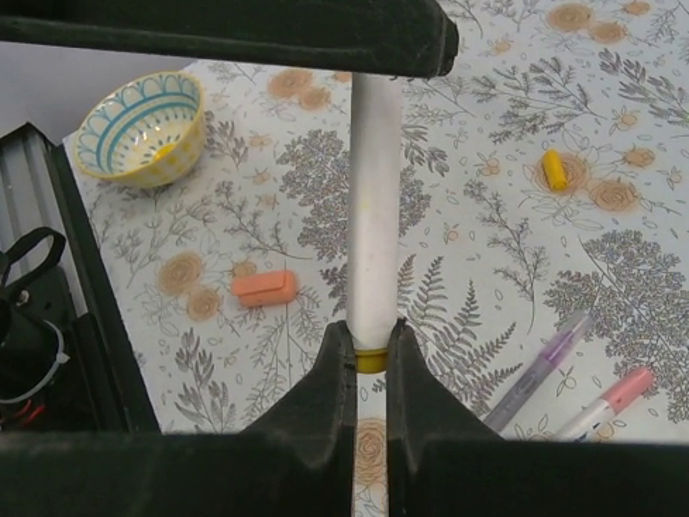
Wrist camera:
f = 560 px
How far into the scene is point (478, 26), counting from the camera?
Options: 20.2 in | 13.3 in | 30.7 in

20.2 in

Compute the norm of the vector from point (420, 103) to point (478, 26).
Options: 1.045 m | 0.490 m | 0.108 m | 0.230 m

0.108 m

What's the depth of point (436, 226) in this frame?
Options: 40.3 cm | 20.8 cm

40.3 cm

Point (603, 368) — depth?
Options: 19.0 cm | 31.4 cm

31.4 cm

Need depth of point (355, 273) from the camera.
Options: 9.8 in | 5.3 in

5.3 in

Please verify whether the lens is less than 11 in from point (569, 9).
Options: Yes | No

No

